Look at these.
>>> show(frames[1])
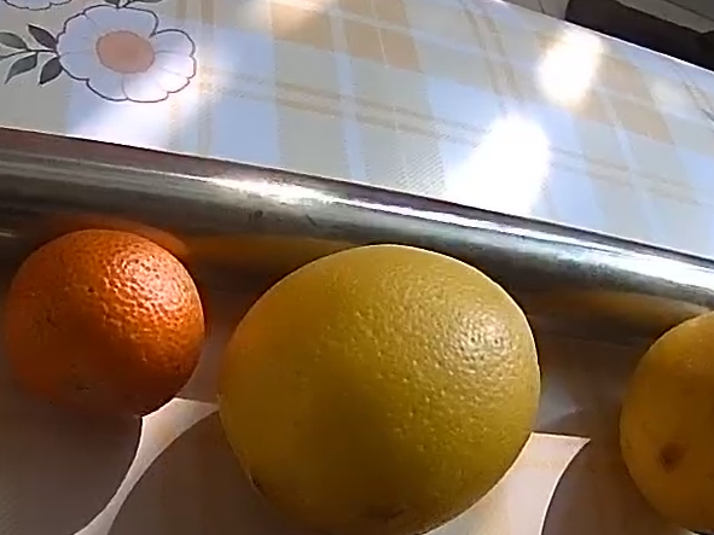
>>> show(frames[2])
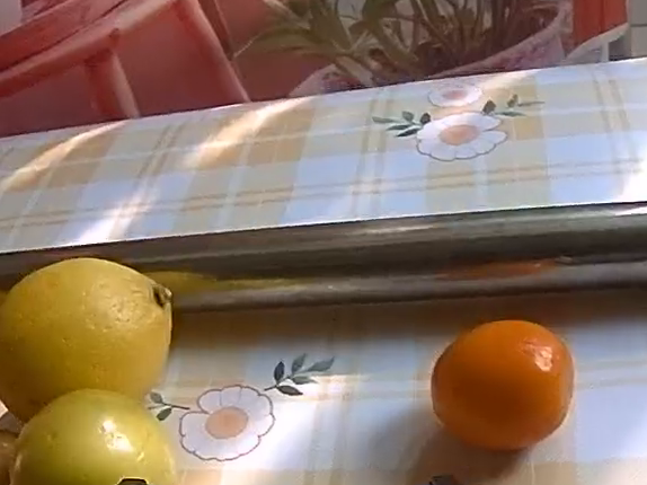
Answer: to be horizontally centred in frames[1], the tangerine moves right.
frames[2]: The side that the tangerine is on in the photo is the right.
